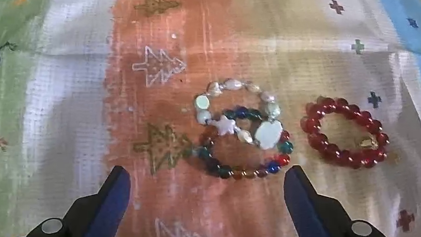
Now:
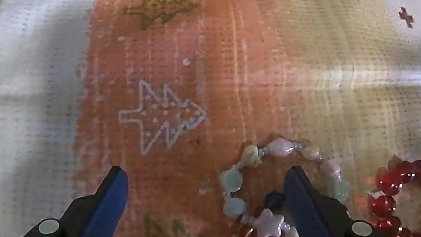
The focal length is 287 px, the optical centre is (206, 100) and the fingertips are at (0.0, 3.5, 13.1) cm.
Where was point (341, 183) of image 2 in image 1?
[274, 105]
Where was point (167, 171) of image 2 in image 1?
[162, 97]
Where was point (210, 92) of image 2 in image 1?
[188, 53]
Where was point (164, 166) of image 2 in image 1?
[160, 94]
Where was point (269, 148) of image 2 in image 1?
[226, 85]
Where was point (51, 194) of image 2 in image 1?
[87, 111]
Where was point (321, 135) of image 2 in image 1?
[262, 79]
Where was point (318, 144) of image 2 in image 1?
[259, 84]
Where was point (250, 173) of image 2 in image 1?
[214, 98]
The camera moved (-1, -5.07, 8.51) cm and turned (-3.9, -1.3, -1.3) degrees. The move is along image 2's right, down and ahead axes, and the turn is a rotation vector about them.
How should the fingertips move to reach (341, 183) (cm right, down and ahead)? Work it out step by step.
Same point in image 1: (274, 105)
Lens distortion: too large to triangulate
Estimated depth: about 12.6 cm
Right of the camera: about 6.6 cm
Down from the camera: about 4.1 cm
From the fingertips = (right, down, depth) - fingertips = (6.6, 4.1, 12.6) - (0.0, 3.5, 13.1) = (6.6, 0.6, -0.5) cm
Is that point where the fingertips would close? no
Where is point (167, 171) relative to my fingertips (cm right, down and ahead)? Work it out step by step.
Same point in image 1: (162, 97)
Lens distortion: small
Corrected for the turn = (162, 97) rotated by (3.9, 1.3, 1.3) degrees = (169, 77)
Disparity in y = 77 - 171 = -94 px
Pixels from centre = 77 - 100 = -23 px
Depth = (focal length * move down - pixels from centre * move ahead) / disparity = (287 * (-5.07) - (-23) * 8.51) / (-94) = (-1455.09 - (-195.73)) / (-94) = -1259.36 / (-94) = 13.4 cm
Right of the camera = (x - centre x) * depth / focal length = (167 - 206) * 13.4 / 287 = -1.8 cm
Down from the camera = (y - centre y) * depth / focal length = (171 - 100) * 13.4 / 287 = 3.3 cm
From the fingertips = (right, down, depth) - fingertips = (-1.8, 3.3, 13.4) - (0.0, 3.5, 13.1) = (-1.8, -0.2, 0.3) cm
Is that point where the fingertips would close? yes
